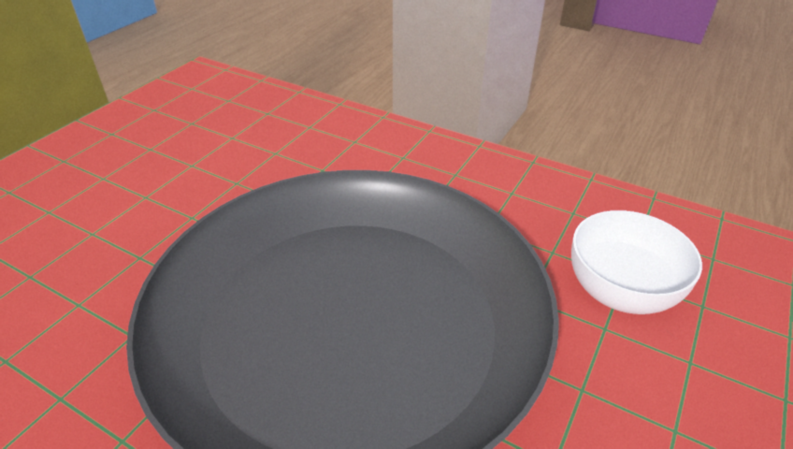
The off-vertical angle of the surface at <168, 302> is 49 degrees.
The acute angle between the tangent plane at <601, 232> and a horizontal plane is 71 degrees.
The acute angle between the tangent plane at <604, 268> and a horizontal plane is 0 degrees.
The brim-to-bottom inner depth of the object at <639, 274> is 2.0 cm.
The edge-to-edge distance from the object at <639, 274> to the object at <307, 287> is 2.2 cm.
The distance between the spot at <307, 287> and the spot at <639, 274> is 19.1 cm.
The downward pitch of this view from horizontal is 41 degrees.
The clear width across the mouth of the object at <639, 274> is 6.6 cm.
